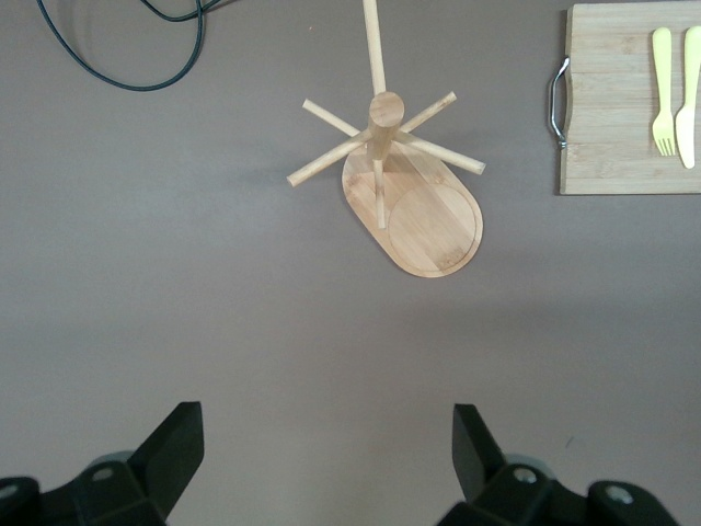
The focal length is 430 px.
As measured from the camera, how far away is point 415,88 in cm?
56.7

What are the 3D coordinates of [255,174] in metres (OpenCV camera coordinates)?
(-0.135, -0.128, 0.583)

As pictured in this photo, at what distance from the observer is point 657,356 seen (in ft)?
1.97

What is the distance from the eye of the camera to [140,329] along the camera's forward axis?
608 millimetres

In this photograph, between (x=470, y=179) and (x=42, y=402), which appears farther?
(x=42, y=402)

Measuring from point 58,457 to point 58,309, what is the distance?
0.742 ft

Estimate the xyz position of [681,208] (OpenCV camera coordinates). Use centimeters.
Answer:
(45.0, -8.1, 57.7)

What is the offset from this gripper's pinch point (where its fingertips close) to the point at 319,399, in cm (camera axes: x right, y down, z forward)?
(-4.0, 12.9, 45.2)

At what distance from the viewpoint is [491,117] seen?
569 mm

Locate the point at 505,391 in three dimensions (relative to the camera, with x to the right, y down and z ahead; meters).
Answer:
(0.219, 0.179, 0.610)

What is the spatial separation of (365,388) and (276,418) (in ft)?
0.45

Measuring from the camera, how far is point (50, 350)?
613 millimetres

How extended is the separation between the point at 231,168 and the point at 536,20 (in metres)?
0.45

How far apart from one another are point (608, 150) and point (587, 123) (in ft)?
0.15

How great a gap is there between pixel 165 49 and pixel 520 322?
24.18 inches

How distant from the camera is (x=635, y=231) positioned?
582 millimetres

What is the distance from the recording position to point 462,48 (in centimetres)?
56.0

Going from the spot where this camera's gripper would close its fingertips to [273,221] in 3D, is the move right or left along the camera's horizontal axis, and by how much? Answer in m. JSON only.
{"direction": "left", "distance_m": 0.102}

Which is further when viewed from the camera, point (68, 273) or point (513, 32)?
point (68, 273)

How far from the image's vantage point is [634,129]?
1.807 feet

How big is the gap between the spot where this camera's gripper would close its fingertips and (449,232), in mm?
449

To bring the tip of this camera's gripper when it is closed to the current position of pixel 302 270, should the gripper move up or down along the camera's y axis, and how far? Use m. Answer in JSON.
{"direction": "up", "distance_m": 0.059}

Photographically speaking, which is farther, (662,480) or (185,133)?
(662,480)

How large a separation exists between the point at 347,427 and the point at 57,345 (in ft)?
1.44

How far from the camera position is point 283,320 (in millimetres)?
604
